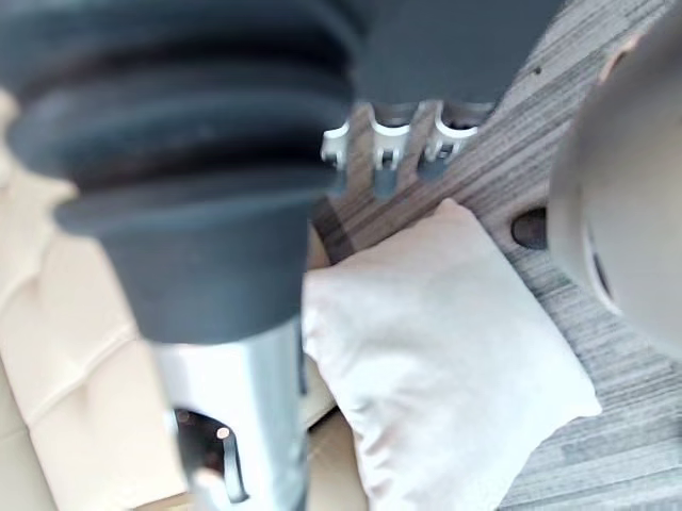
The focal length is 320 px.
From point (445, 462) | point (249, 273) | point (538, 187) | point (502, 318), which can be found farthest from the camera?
point (538, 187)

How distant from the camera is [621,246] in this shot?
0.133 meters

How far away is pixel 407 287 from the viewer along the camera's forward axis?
1.144 ft

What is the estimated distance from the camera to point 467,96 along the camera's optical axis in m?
0.078

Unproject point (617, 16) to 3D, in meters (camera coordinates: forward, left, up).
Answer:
(0.442, -0.410, 0.361)

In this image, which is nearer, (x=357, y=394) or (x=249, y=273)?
(x=249, y=273)

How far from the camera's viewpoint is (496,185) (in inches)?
20.55

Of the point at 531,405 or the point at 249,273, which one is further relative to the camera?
the point at 531,405

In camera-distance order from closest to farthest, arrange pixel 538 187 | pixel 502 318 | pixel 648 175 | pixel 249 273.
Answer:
pixel 249 273, pixel 648 175, pixel 502 318, pixel 538 187

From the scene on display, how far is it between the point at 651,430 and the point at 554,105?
0.496m

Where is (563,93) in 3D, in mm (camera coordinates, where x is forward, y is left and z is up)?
(476, -347, 262)

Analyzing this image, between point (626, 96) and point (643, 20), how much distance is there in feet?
1.762

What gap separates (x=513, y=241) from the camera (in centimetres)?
51.3

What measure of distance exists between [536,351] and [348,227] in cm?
38.5

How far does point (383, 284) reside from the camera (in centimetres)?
34.1

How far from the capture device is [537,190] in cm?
49.6

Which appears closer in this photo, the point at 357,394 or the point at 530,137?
the point at 357,394

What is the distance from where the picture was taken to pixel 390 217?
1.998 feet

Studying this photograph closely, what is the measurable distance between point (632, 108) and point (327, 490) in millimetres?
368

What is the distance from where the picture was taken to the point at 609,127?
0.410 ft

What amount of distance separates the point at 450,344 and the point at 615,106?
26.1 centimetres

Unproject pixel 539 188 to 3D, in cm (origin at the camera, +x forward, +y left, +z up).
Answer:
(49.4, -32.1, 12.2)
